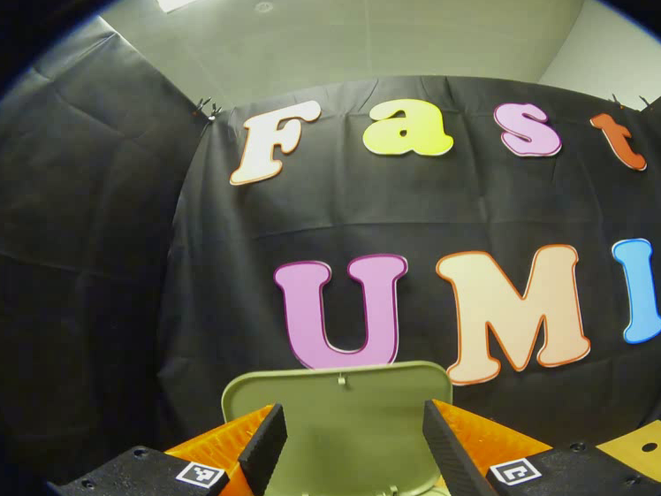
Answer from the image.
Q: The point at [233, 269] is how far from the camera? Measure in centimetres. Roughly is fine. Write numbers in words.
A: sixty-nine centimetres
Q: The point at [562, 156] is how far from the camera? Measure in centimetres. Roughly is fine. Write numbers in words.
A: fifty-one centimetres
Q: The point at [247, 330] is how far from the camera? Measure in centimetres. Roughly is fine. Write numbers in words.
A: sixty-four centimetres
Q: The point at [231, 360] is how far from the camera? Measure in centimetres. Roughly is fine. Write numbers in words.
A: sixty-four centimetres
